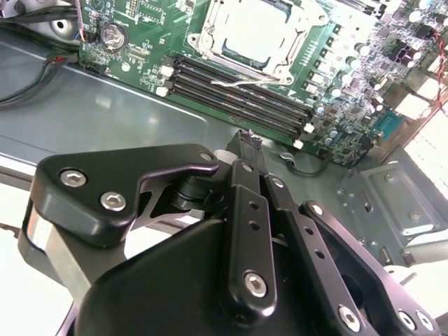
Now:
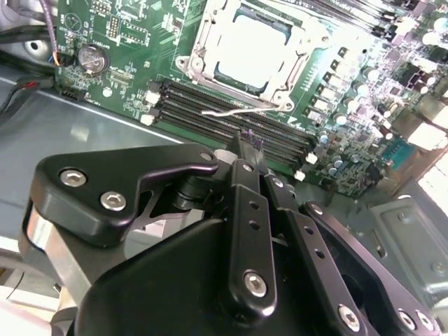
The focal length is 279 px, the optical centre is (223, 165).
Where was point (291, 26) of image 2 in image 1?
[291, 5]
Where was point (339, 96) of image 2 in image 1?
[334, 70]
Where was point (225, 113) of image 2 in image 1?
[231, 84]
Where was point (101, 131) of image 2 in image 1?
[120, 102]
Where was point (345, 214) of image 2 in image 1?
[339, 180]
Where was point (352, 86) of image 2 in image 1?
[346, 61]
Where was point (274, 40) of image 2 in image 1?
[275, 19]
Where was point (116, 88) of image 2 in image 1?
[134, 63]
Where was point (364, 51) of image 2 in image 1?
[357, 29]
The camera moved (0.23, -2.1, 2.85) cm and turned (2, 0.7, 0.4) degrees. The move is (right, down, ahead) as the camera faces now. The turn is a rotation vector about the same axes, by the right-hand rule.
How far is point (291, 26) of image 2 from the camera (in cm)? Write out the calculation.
In image 1: (291, 5)
Lens distortion: small
Without the rotation = (291, 5) rotated by (-2, -0.7, -0.4) degrees = (285, 18)
Disparity in y = 18 − 26 = -8 px, too small to triangulate
Depth ≈ 19.6 cm
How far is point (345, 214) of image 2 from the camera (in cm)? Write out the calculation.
In image 1: (339, 180)
Lens distortion: small
Without the rotation = (339, 180) rotated by (-2, -0.7, -0.4) degrees = (335, 189)
Disparity in y = 189 − 214 = -25 px
Pixels from centre = 189 − 165 = 24 px
Depth = (focal length × move down − pixels from centre × move ahead) / disparity = (279 × (-2.1) − 24 × 2.85) / (-25) = (-585.9 − 68.4) / (-25) = -654.3 / (-25) = 26.2 cm
